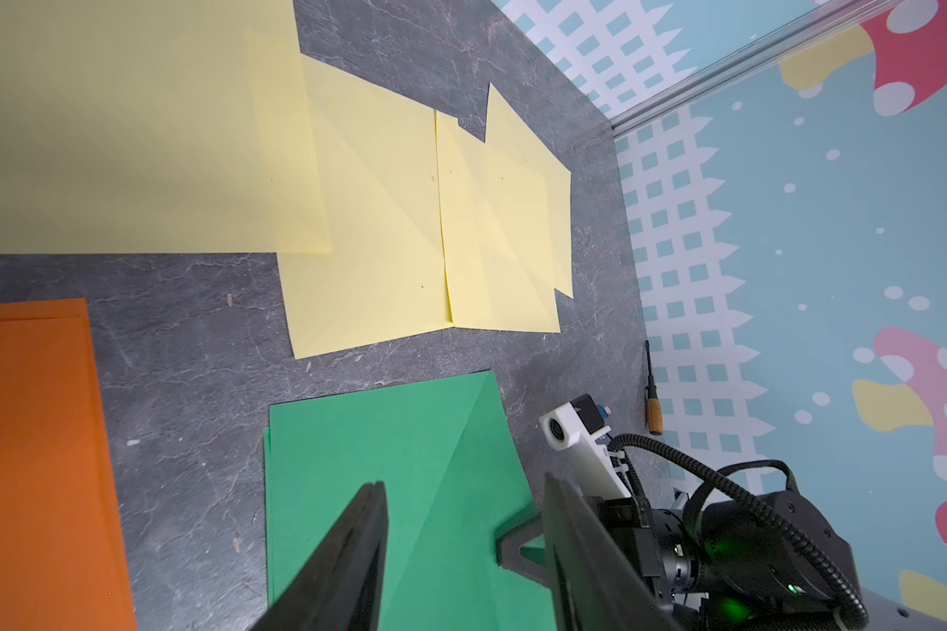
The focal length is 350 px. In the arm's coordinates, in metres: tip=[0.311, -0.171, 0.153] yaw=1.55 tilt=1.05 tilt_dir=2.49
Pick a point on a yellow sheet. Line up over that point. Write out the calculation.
Yellow sheet: at (502, 298)
Where the gripper would land: (274, 466)
Offset right in the picture ≈ 0.197 m
Offset up in the picture ≈ 0.134 m
Picture right, in the arm's axes = (cos(yaw), sin(yaw)) = (cos(1.55), sin(1.55)) = (0.021, 1.000)
Picture up, in the arm's axes = (-sin(yaw), cos(yaw)) = (-1.000, 0.021)
Move = offset right · picture right + offset up · picture up = 0.197 · (0.021, 1.000) + 0.134 · (-1.000, 0.021) = (-0.130, 0.200) m
Target = tip + move = (0.311, -0.171) + (-0.130, 0.200) = (0.181, 0.029) m
Length of the move = √((-0.130)² + 0.200²) = 0.239 m
Already lined up (within 0.02 m)? 0.239 ≥ 0.02, so no
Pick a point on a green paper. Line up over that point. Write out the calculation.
Green paper: at (425, 437)
Where the gripper would land: (274, 466)
Offset right in the picture ≈ 0.103 m
Offset up in the picture ≈ 0.012 m
Picture right, in the arm's axes = (cos(yaw), sin(yaw)) = (cos(1.55), sin(1.55)) = (0.021, 1.000)
Picture up, in the arm's axes = (-sin(yaw), cos(yaw)) = (-1.000, 0.021)
Move = offset right · picture right + offset up · picture up = 0.103 · (0.021, 1.000) + 0.012 · (-1.000, 0.021) = (-0.010, 0.103) m
Target = tip + move = (0.311, -0.171) + (-0.010, 0.103) = (0.301, -0.068) m
Length of the move = √((-0.010)² + 0.103²) = 0.103 m
Already lined up (within 0.02 m)? 0.103 ≥ 0.02, so no
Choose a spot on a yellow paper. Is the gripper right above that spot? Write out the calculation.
Yellow paper: at (365, 294)
Where the gripper would land: (274, 466)
Offset right in the picture ≈ 0.043 m
Offset up in the picture ≈ 0.101 m
Picture right, in the arm's axes = (cos(yaw), sin(yaw)) = (cos(1.55), sin(1.55)) = (0.021, 1.000)
Picture up, in the arm's axes = (-sin(yaw), cos(yaw)) = (-1.000, 0.021)
Move = offset right · picture right + offset up · picture up = 0.043 · (0.021, 1.000) + 0.101 · (-1.000, 0.021) = (-0.100, 0.045) m
Target = tip + move = (0.311, -0.171) + (-0.100, 0.045) = (0.211, -0.126) m
Length of the move = √((-0.100)² + 0.045²) = 0.110 m
Lined up (within 0.02 m)? 0.110 ≥ 0.02, so no
